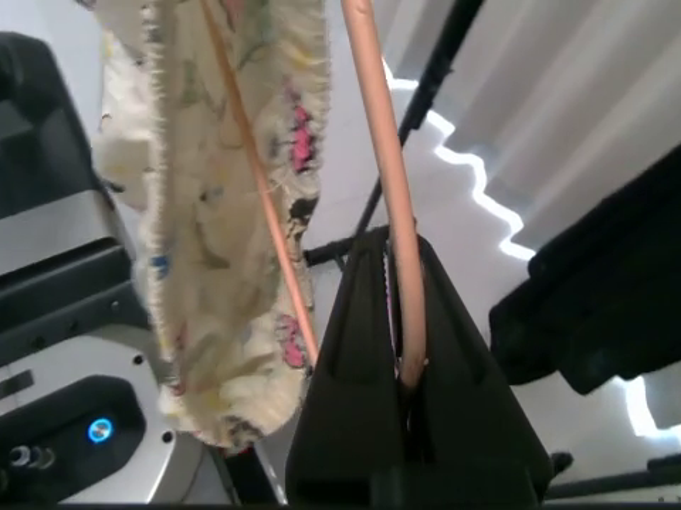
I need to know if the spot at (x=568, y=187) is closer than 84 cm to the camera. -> Nope.
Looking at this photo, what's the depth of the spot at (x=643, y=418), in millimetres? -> 1170 mm.
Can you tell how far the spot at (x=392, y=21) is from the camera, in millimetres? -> 1683 mm.
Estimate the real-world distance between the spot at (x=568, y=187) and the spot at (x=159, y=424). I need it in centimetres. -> 131.5 cm.
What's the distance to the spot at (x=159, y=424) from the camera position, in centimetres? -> 32.9 cm.
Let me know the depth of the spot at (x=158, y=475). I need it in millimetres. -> 316 mm.
